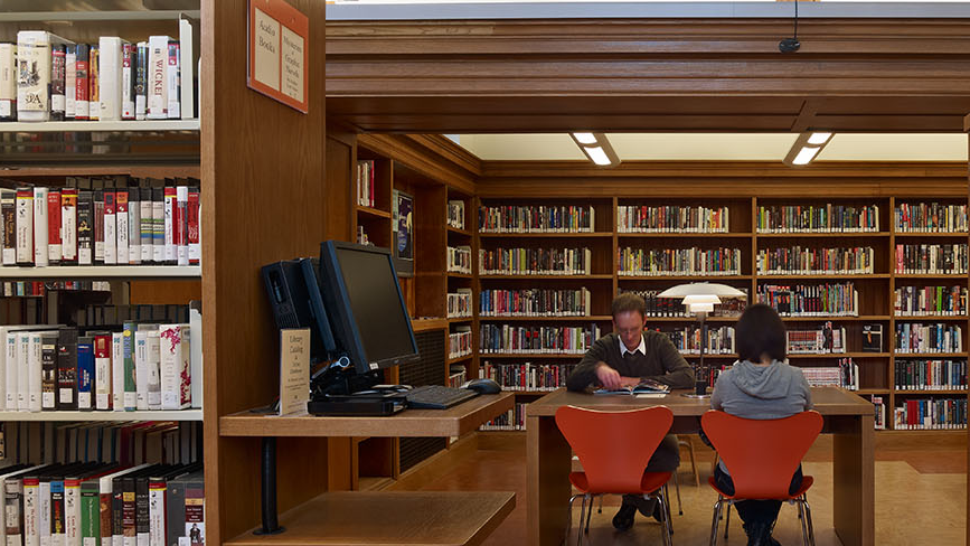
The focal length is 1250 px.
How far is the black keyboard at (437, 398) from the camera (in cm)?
329.7
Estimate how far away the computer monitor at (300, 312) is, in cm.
348.8
